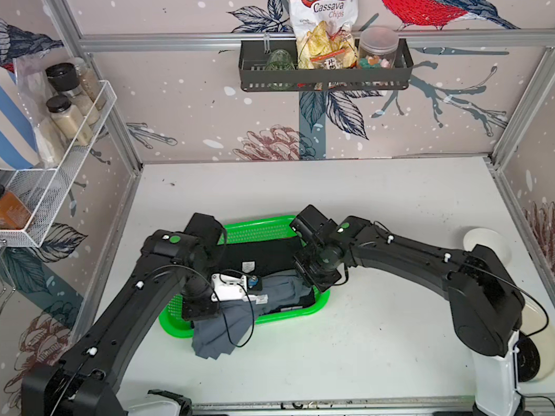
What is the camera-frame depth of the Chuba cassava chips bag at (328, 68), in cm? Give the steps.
Edge pixels: (298, 69), (358, 68)
Actual span ≈ 14.3 cm
Span in the image = √((358 − 298)² + (69 − 68)²) = 60 px
Focal length ≈ 380 px
Depth = focal length × actual span / span in the image = 380 × 14.3 / 60 = 90.6 cm
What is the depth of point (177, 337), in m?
0.793
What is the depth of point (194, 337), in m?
0.742
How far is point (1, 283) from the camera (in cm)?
75.6
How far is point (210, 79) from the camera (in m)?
1.067
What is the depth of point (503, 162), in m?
1.245
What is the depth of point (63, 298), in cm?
91.1
